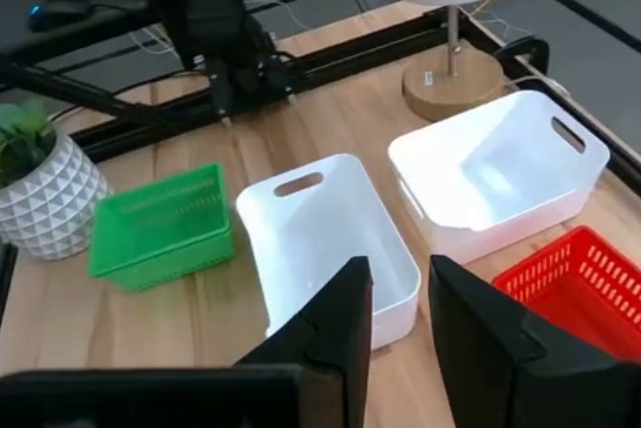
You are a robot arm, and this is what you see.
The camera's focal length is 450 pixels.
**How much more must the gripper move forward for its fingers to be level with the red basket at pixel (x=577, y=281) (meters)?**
0.286 meters.

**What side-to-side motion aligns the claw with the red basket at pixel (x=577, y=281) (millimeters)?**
Right 200 millimeters.

